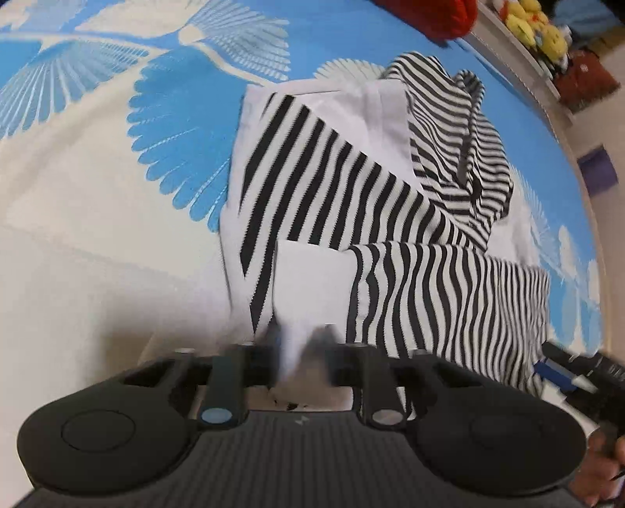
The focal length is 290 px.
Input: distance camera the blue-and-white patterned bed cover located at (97, 164)
[mm] A rough figure will do. Tell me briefly.
Output: Estimated at 158 mm.
Input: Tell me the distance from the camera to the surface at (436, 206). [mm] A rough figure will do. Tell me briefly.
Output: Around 276 mm.
Input: Along the viewing direction, how far away is the surface at (478, 355), in mm? A rough figure will do. Answer in a sentence.
Output: It's about 250 mm away.
